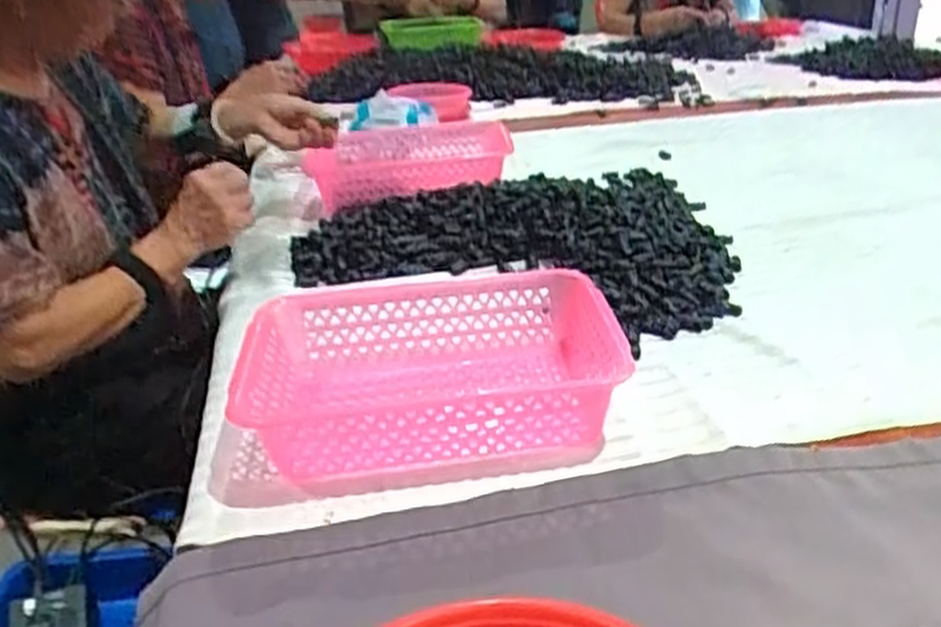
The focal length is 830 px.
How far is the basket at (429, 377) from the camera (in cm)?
71.5
